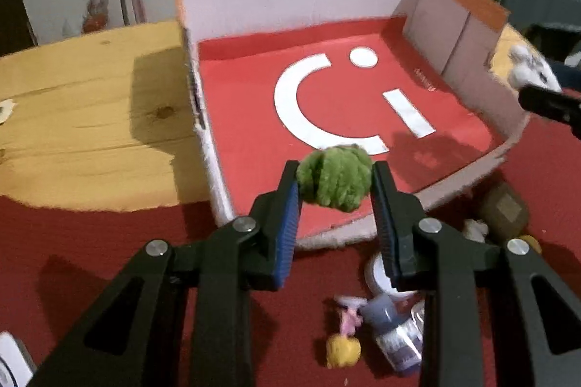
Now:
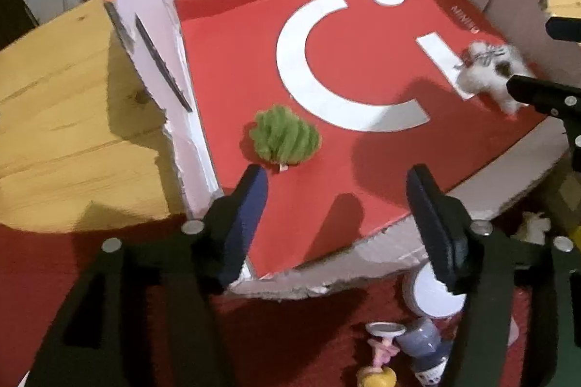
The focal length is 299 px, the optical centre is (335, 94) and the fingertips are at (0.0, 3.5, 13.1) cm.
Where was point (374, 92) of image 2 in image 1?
[347, 128]
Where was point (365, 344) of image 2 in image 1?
[334, 315]
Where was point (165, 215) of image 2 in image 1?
[174, 203]
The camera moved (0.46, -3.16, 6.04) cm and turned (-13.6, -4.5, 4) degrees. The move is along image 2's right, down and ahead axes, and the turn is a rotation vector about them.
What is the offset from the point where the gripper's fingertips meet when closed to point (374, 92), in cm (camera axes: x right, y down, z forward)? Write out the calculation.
Same point in image 1: (347, 128)
Lens distortion: small
Without the rotation = (347, 128) rotated by (13.6, 4.5, -4) degrees = (371, 55)
Parallax in y = 55 − 92 = -37 px
Pixels from centre = 55 − 94 = -39 px
Depth = (focal length × move down − pixels from centre × move ahead) / parallax = (299 × (-3.16) − (-39) × 6.04) / (-37) = (-944.84 − (-235.56)) / (-37) = -709.28 / (-37) = 19.2 cm
Right of the camera = (x − centre x) × depth / focal length = (374 − 335) × 19.2 / 299 = 2.5 cm
Down from the camera = (y − centre y) × depth / focal length = (92 − 94) × 19.2 / 299 = -0.1 cm
Offset = (right, down, depth) − fingertips = (2.5, -0.1, 19.2) − (0.0, 3.5, 13.1) = (2.5, -3.6, 6.1) cm
Would closing now pinch that exact spot? no
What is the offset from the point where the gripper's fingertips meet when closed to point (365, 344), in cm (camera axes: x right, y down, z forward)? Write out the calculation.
Same point in image 1: (334, 315)
Lens distortion: too large to triangulate
Estimated depth ≈ 11.6 cm
Right of the camera ≈ 1.6 cm
Down from the camera ≈ 13.3 cm
Offset = (right, down, depth) − fingertips = (1.6, 13.3, 11.6) − (0.0, 3.5, 13.1) = (1.6, 9.8, -1.5) cm
Would closing now pinch that exact spot? no
